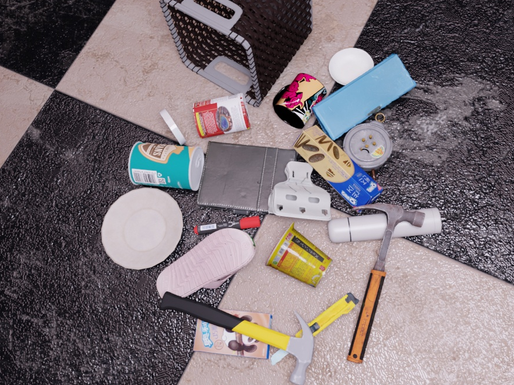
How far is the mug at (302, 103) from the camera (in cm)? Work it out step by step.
Edge pixels: (314, 76), (283, 121)
True size ≈ 12.4 cm
Apparent size = √((314 − 283)² + (121 − 76)²) = 55 px
Focal length ≈ 540 px
Depth = focal length × true size ÷ apparent size = 540 × 12.4 ÷ 55 = 121.7 cm
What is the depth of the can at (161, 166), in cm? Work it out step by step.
Edge pixels: (128, 161), (203, 169)
True size ≈ 17.1 cm
Apparent size = √((203 − 128)² + (169 − 161)²) = 75 px
Depth = focal length × true size ÷ apparent size = 540 × 17.1 ÷ 75 = 123.1 cm
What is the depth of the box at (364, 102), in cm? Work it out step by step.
Edge pixels: (320, 125), (406, 68)
True size ≈ 23.3 cm
Apparent size = √((406 − 320)² + (125 − 68)²) = 103 px
Depth = focal length × true size ÷ apparent size = 540 × 23.3 ÷ 103 = 122.2 cm
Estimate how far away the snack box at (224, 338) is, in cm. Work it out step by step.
Edge pixels: (194, 339), (269, 346)
True size ≈ 15.3 cm
Apparent size = √((269 − 194)² + (346 − 339)²) = 75 px
Depth = focal length × true size ÷ apparent size = 540 × 15.3 ÷ 75 = 110.2 cm
